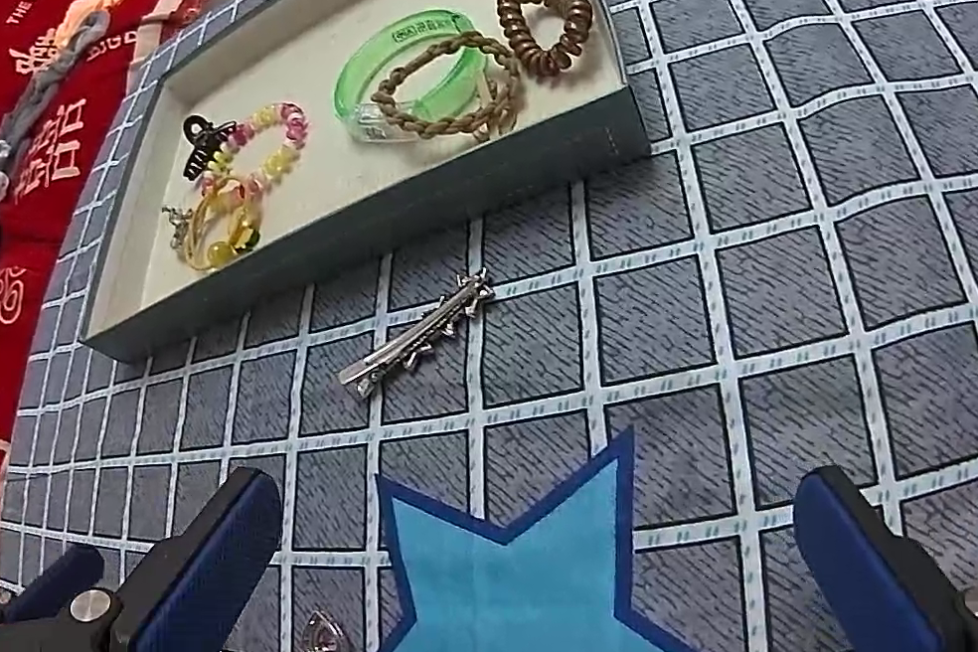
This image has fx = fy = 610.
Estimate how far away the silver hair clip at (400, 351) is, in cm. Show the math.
Real size ≈ 6.1 cm
Edge pixels: (352, 389), (490, 281)
Apparent size = √((490 - 352)² + (389 - 281)²) = 175 px
Distance from the camera = focal length × real size / apparent size = 610 × 6.1 / 175 = 21.3 cm
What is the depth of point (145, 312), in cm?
23.5
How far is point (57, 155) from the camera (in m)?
0.816
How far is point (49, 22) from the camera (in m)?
1.171
